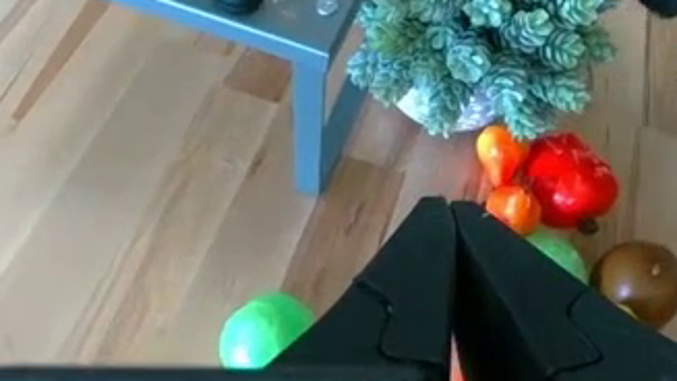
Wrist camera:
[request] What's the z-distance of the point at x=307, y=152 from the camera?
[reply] about 345 mm
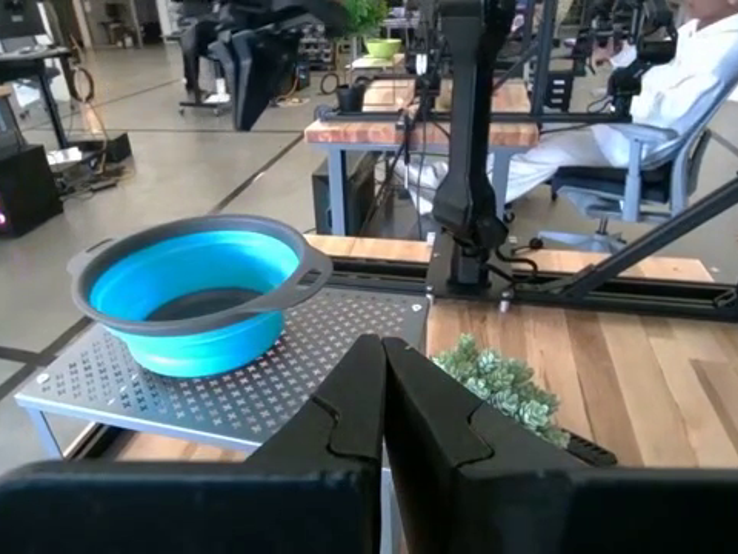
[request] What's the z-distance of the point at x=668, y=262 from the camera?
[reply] about 828 mm
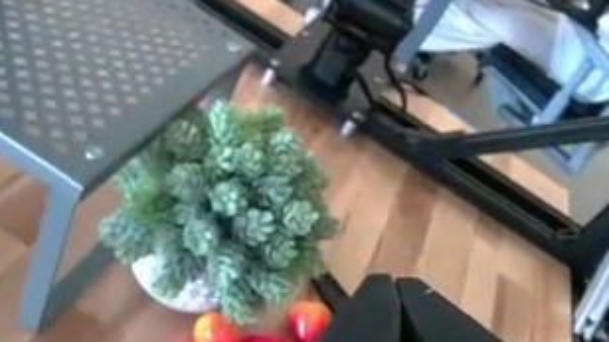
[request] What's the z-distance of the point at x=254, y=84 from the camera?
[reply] about 714 mm
